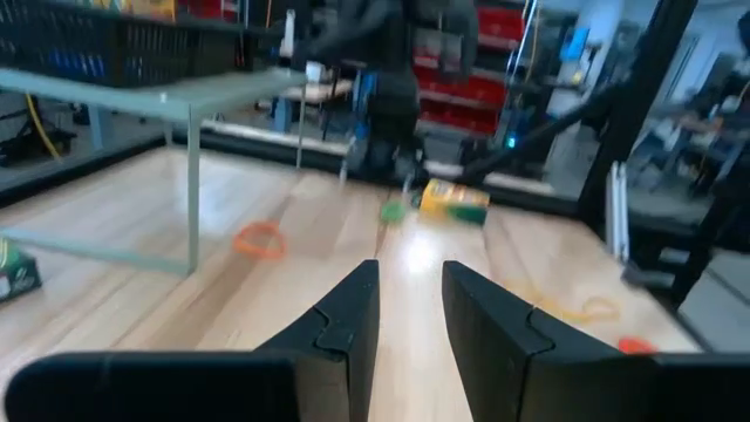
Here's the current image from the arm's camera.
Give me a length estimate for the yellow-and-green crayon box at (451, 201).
9.3 cm
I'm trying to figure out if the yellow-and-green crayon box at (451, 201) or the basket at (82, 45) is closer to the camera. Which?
The basket
